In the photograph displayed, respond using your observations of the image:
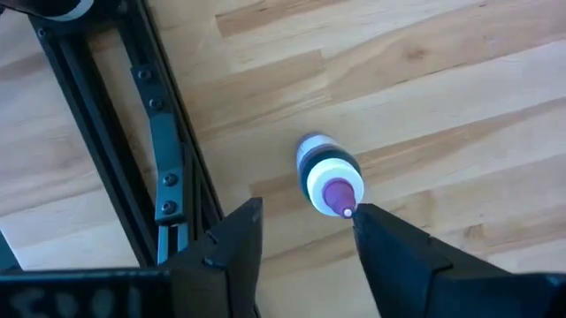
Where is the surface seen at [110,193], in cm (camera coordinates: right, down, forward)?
(-13.6, 2.4, 22.0)

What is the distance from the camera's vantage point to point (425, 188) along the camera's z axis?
9.51 inches

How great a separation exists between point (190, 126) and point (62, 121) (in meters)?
0.104

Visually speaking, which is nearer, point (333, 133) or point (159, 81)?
point (159, 81)

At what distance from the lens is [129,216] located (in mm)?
224

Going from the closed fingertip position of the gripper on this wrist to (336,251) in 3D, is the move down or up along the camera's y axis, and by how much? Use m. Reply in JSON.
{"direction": "down", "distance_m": 0.061}

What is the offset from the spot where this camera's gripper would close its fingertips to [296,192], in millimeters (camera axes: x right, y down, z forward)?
(-1, 6, 133)

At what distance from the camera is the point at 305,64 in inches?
8.62

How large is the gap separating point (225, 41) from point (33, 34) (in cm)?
14.4

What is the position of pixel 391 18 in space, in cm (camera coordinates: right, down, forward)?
(7.9, -10.7, 21.1)

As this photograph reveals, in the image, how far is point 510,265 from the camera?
10.15 inches

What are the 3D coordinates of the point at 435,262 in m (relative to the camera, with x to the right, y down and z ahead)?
(0.033, 0.022, 0.062)

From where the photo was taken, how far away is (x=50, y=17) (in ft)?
0.592

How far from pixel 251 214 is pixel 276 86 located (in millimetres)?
154

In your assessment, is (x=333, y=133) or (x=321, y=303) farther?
(x=321, y=303)

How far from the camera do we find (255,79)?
0.728 ft

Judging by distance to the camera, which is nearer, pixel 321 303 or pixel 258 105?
pixel 258 105

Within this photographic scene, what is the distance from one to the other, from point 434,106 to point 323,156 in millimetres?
118

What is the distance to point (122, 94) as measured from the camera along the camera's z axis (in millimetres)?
224

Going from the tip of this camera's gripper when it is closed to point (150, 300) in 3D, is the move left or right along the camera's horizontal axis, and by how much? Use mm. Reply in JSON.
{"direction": "left", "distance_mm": 27}

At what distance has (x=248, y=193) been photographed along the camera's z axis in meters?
0.244

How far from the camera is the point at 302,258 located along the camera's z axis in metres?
0.257

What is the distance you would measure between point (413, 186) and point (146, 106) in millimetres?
218

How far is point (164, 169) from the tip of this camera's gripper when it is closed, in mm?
123

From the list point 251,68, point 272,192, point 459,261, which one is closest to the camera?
point 459,261

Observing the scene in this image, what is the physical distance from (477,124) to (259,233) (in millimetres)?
219

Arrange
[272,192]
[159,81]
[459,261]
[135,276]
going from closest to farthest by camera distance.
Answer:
[135,276] → [459,261] → [159,81] → [272,192]
